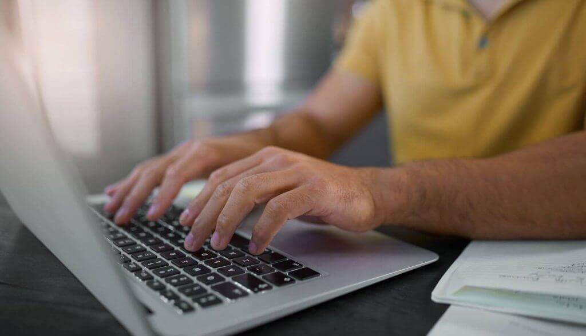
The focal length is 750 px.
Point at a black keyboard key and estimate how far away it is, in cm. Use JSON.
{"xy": [252, 283], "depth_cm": 55.3}
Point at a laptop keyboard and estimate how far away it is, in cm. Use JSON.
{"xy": [197, 266], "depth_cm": 57.9}
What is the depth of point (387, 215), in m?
0.683
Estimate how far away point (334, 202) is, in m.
0.639
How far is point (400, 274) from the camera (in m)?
0.609
